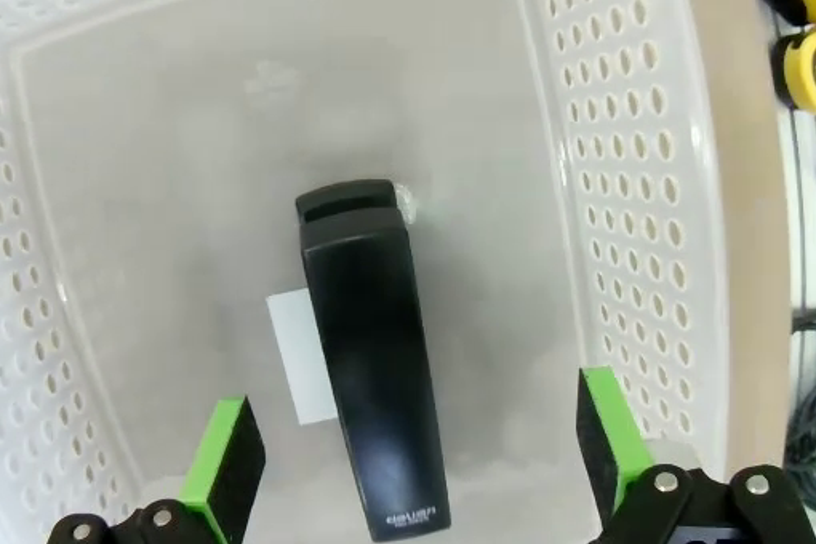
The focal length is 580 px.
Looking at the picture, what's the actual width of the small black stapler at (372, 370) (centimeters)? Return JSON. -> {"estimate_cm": 2.8}
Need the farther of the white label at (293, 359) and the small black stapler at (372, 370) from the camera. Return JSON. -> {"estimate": "white label"}
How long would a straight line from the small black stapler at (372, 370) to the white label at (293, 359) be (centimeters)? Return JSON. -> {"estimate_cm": 5.1}
